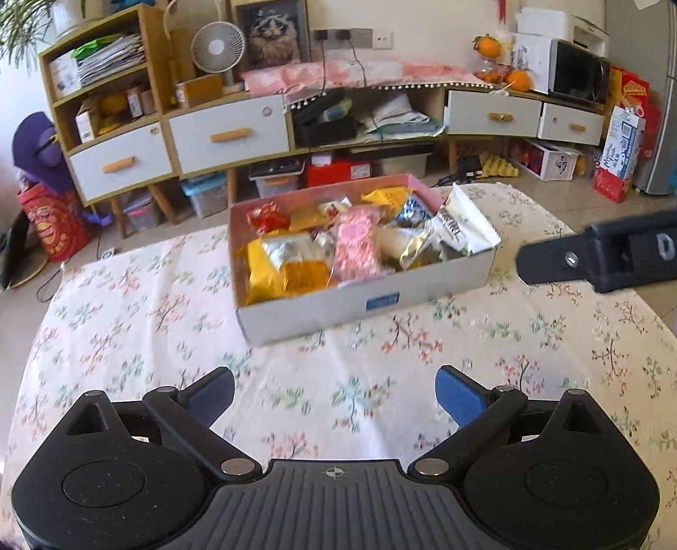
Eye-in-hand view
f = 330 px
closer to viewer the snack box at x=361, y=302 vs the surface at x=57, y=298 = snack box at x=361, y=302
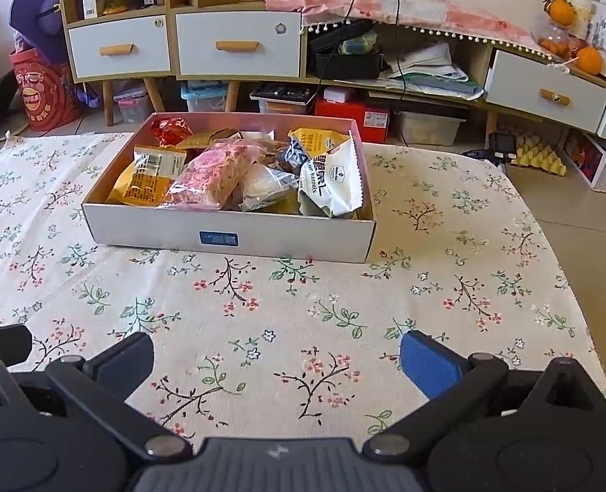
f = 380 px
closer to viewer the white packet at x=331, y=180 vs the floral tablecloth at x=459, y=267 = white packet
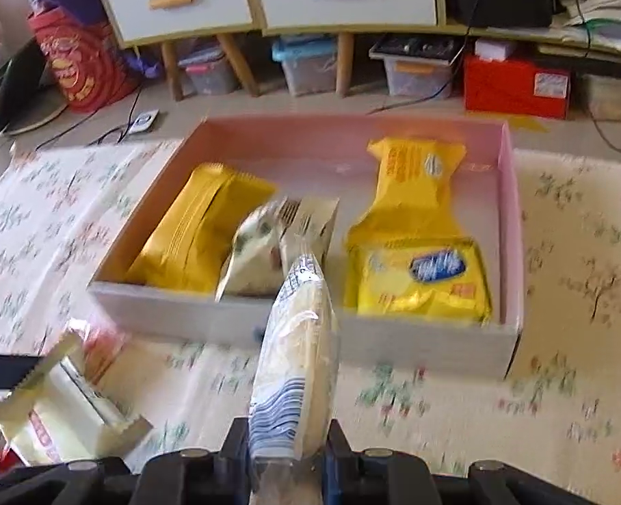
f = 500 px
closer to viewer the surface at x=509, y=109 vs the yellow bag at x=419, y=274 = yellow bag at x=419, y=274
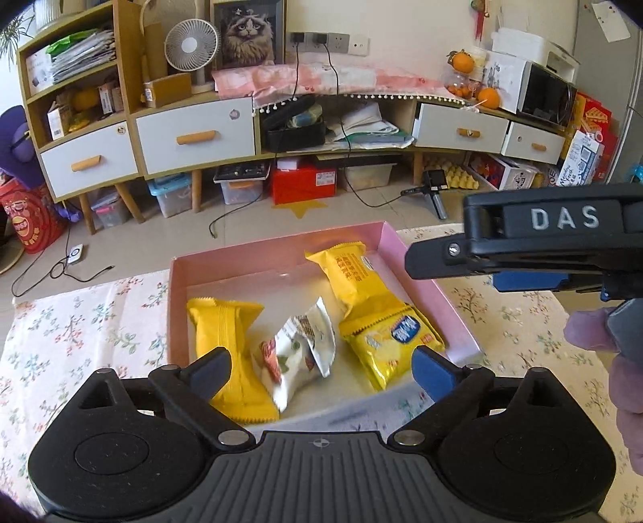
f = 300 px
closer to viewer the white pecan pack at x=305, y=345 vs the yellow waffle pack at x=354, y=277 = white pecan pack
